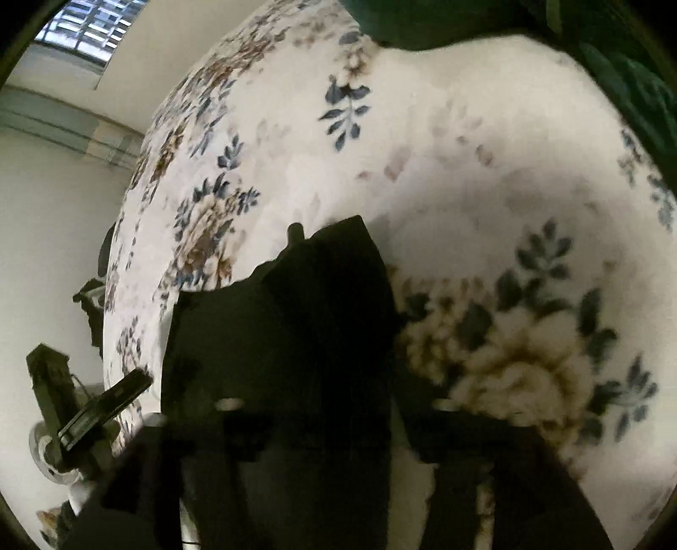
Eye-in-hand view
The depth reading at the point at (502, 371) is 15cm.
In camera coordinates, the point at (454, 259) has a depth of 18cm.
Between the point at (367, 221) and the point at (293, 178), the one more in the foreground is the point at (367, 221).
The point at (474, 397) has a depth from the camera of 16cm.
